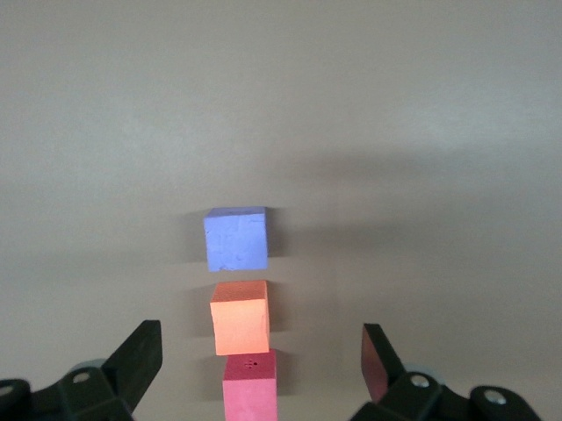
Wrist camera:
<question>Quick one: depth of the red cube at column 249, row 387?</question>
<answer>Roughly 38.4cm</answer>
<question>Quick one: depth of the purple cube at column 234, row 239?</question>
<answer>Roughly 35.5cm</answer>
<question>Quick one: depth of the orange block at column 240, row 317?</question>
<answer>Roughly 36.6cm</answer>
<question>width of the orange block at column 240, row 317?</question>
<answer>Roughly 6.1cm</answer>
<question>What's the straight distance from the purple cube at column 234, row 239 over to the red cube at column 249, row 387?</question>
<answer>Roughly 17.2cm</answer>
